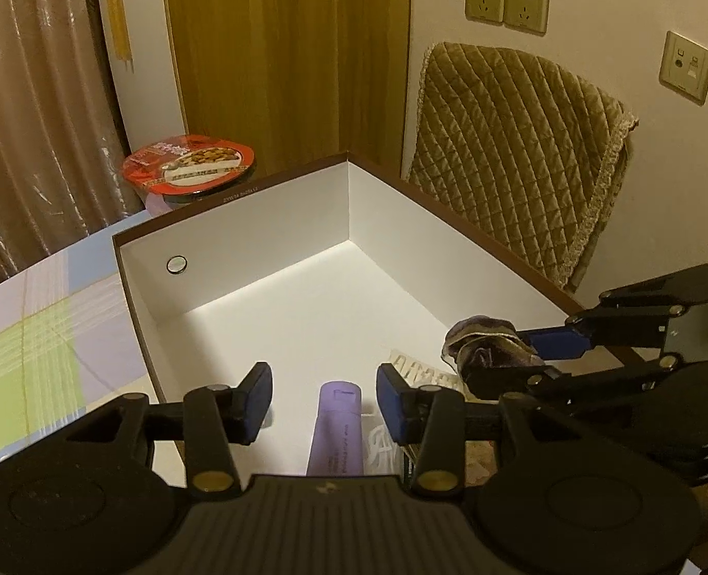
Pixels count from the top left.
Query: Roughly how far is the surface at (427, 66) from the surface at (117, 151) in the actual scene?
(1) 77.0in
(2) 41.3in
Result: 2
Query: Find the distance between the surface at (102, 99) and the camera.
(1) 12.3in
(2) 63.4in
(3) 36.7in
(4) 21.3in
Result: 3
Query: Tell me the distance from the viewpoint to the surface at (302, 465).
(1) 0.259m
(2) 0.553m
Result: 1
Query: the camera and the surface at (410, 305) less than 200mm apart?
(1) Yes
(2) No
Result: 2
